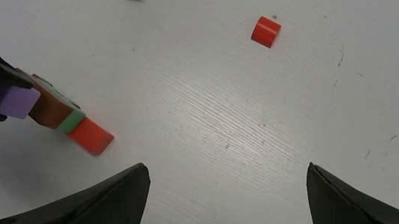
| distance, fingertips to the tower @ x=53, y=112 | 0.240 meters |
| side offset from the gripper to the loose red cube @ x=266, y=31 | 0.040 meters to the right |
| the loose red cube @ x=266, y=31 ahead of fingertips along the gripper's axis | 0.283 meters |
